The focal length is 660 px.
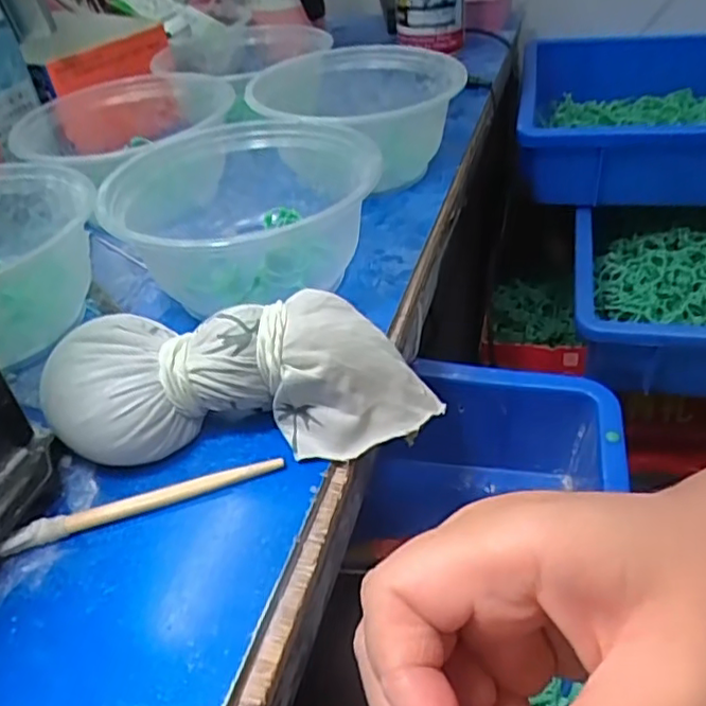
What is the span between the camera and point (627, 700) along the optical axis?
0.135 metres

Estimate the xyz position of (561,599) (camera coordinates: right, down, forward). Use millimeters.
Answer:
(47, 56, 150)

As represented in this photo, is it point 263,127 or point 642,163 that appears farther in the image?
point 642,163

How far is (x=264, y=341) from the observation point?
24.4cm

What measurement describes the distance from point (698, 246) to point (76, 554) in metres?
0.579

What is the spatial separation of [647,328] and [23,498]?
0.412 meters

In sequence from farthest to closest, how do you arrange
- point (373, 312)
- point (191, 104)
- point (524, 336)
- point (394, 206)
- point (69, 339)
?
point (524, 336) > point (191, 104) > point (394, 206) > point (373, 312) > point (69, 339)

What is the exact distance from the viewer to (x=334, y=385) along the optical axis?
0.810ft

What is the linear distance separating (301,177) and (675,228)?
0.412 m

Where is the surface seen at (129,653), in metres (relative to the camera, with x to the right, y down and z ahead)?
(-0.068, 0.091, 0.202)

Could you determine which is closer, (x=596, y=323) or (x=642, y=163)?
(x=596, y=323)

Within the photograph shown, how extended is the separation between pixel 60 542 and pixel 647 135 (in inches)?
20.41

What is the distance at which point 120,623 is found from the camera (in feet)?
0.688

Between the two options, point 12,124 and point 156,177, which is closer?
point 156,177

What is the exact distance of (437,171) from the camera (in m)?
0.437

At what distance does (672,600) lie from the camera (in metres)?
0.143

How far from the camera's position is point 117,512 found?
240mm

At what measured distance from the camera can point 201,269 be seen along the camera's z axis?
324 mm

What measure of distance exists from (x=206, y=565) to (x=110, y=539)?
3.9cm

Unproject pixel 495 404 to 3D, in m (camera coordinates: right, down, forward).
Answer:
(0.083, 0.030, 0.386)

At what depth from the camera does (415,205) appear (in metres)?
0.408

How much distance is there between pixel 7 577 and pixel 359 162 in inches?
9.42

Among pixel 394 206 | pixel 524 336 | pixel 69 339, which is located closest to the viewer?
pixel 69 339
